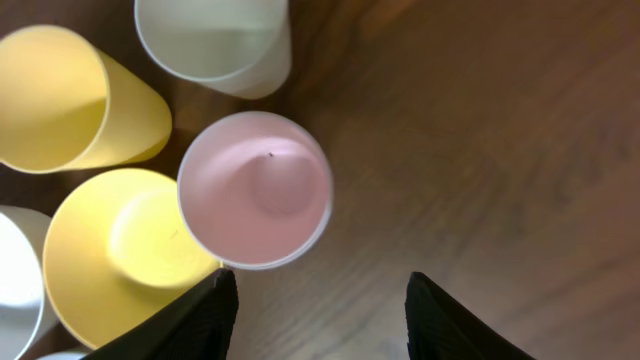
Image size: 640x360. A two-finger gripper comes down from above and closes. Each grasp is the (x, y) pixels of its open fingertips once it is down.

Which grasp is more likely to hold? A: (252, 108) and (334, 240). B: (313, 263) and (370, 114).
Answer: A

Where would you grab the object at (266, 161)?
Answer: [[284, 111], [291, 265]]

